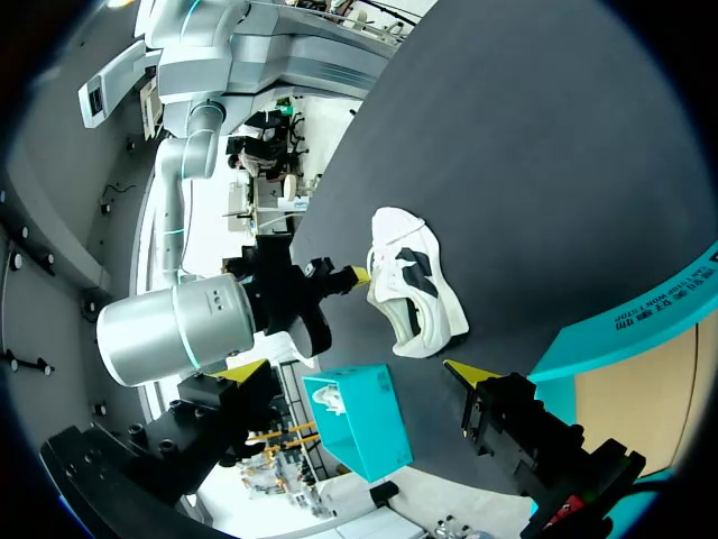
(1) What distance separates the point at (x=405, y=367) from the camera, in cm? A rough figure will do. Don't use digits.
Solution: fifty centimetres
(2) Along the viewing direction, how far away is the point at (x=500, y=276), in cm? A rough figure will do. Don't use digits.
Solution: twenty-nine centimetres
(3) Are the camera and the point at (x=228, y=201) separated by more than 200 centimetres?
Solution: yes
